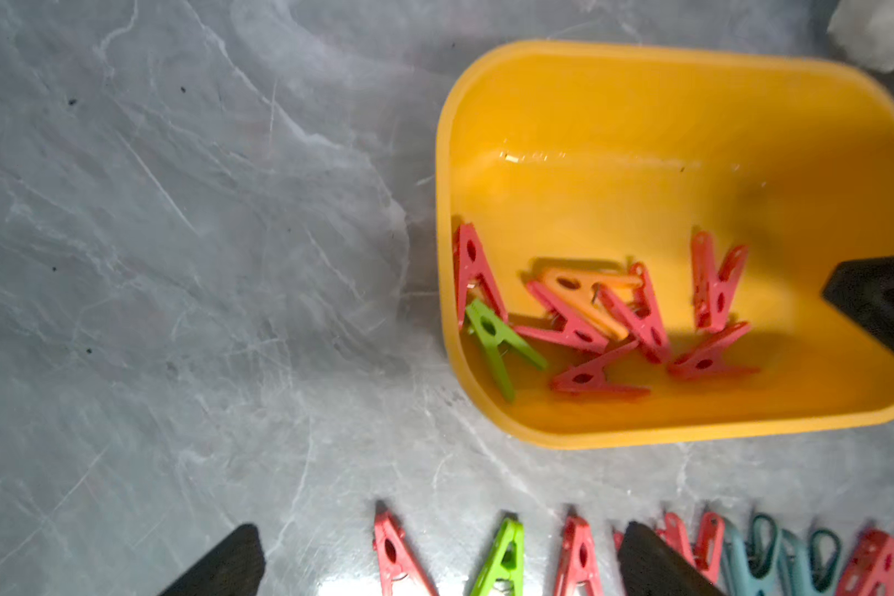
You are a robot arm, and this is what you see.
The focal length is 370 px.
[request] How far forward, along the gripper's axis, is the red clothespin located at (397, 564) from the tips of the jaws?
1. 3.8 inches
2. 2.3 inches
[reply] 2.
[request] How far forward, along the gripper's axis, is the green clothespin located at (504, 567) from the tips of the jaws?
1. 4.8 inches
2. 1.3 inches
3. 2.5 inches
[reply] 3.
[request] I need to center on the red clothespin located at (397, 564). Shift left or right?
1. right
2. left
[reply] 2.
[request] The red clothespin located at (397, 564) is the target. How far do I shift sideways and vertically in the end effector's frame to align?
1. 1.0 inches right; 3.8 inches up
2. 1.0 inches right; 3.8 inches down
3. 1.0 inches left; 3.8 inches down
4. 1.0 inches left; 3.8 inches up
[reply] 3.
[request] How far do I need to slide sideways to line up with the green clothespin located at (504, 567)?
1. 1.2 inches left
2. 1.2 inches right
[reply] 2.
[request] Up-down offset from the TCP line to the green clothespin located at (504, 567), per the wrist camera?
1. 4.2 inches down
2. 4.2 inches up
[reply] 1.
